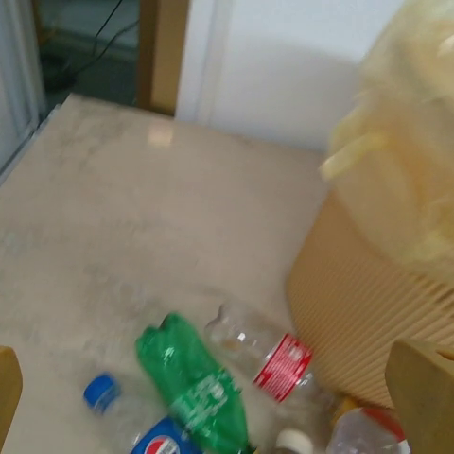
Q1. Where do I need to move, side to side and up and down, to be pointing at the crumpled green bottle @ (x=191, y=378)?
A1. Left by 0.3 inches, down by 8.0 inches.

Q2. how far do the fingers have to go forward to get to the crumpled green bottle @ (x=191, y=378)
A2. About 6.7 inches.

